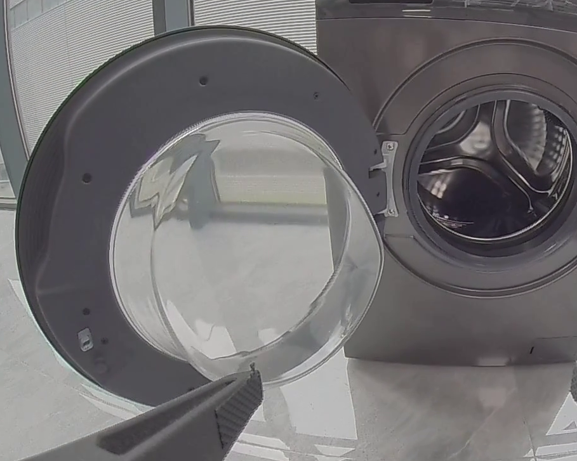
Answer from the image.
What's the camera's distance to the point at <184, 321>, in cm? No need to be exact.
~36 cm
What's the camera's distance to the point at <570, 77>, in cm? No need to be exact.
~32 cm
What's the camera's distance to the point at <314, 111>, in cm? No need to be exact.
~36 cm
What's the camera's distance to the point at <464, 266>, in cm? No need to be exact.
~53 cm
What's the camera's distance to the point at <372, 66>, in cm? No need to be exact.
~43 cm
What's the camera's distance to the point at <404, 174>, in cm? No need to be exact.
~49 cm
